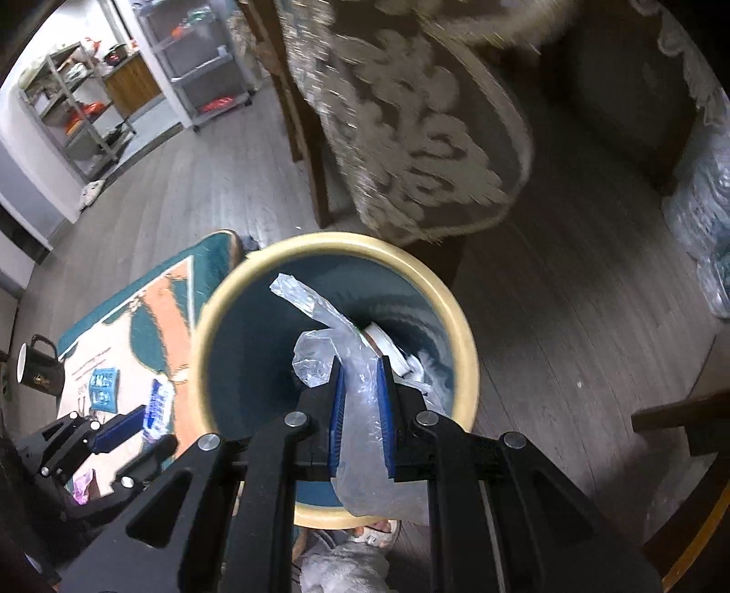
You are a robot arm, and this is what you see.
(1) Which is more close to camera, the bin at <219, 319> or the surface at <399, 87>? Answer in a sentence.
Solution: Between the bin at <219, 319> and the surface at <399, 87>, the one closer to the camera is the surface at <399, 87>.
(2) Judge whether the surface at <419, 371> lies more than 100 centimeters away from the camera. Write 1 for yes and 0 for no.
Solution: 0
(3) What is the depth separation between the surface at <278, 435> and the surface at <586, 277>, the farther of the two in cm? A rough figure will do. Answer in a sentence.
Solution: Seen from the camera, the surface at <586, 277> lies further off than the surface at <278, 435> by about 41 centimeters.
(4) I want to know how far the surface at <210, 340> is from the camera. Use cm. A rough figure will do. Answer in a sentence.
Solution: The estimated depth of the surface at <210, 340> from the camera is 24 centimeters.
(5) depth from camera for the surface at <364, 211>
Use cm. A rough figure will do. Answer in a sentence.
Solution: The range from the camera to the surface at <364, 211> is 22 centimeters.
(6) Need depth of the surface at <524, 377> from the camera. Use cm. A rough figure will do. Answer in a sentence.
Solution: The camera sees the surface at <524, 377> at a depth of 43 centimeters.
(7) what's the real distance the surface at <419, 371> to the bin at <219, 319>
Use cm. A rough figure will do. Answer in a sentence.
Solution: Taking depth into account, the surface at <419, 371> and the bin at <219, 319> are 27 centimeters apart.
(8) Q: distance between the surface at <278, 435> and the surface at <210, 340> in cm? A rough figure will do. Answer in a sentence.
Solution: The surface at <278, 435> and the surface at <210, 340> sit about 21 centimeters from each other.
